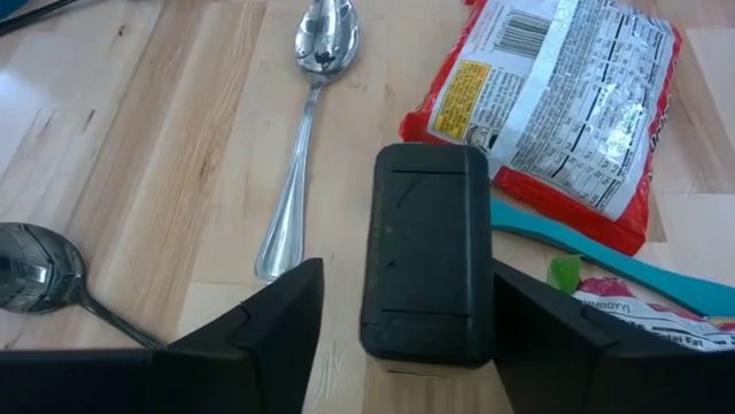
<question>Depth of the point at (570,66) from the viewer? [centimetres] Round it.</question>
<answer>Maybe 17 cm.</answer>
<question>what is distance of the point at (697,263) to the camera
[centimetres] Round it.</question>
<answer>That's 16 cm.</answer>
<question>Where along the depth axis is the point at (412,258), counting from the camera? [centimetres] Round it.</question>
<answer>Its depth is about 8 cm.</answer>
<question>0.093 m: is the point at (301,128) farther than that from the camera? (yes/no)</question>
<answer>Yes</answer>
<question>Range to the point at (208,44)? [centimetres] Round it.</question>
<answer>Depth: 25 cm.</answer>
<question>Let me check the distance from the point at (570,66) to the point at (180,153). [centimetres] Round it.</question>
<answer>Looks like 21 cm.</answer>
